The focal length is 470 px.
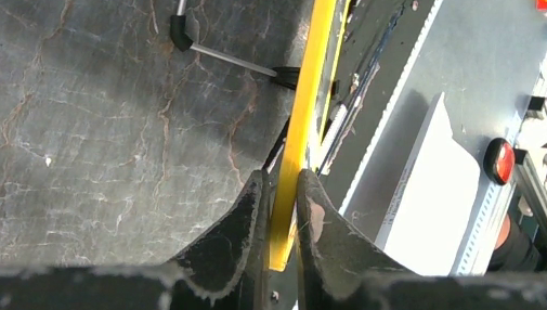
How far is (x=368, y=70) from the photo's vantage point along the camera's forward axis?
487 millimetres

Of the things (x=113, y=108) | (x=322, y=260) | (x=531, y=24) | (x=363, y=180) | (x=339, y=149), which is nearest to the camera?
(x=322, y=260)

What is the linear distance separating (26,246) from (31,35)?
0.126m

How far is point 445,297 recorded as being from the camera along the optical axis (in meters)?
0.034

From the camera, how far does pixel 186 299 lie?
0.040 meters

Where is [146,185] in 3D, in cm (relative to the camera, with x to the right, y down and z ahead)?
(-9.0, 2.2, 33.8)

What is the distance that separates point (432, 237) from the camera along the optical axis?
1.996 ft

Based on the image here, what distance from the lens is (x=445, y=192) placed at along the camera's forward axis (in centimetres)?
61.5

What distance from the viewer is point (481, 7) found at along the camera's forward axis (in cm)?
64.4

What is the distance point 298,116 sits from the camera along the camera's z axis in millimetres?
136

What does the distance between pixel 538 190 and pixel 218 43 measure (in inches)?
29.71

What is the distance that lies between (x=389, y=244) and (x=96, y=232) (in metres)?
0.311

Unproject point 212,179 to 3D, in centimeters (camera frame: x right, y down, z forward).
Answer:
(-4.8, 1.9, 37.7)

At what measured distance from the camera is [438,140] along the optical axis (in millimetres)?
580

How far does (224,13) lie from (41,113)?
0.491 feet

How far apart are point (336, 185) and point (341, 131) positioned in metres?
0.056

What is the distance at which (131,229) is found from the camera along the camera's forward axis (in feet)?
1.105

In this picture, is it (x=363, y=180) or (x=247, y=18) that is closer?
(x=247, y=18)

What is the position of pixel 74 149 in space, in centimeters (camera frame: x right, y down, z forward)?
(-12.5, -0.4, 29.7)

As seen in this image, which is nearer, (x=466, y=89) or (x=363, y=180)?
(x=363, y=180)

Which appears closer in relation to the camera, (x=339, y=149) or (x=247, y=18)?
(x=247, y=18)

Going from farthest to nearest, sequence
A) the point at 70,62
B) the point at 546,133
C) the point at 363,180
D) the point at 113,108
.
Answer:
the point at 546,133 → the point at 363,180 → the point at 113,108 → the point at 70,62

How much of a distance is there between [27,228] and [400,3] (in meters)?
0.419
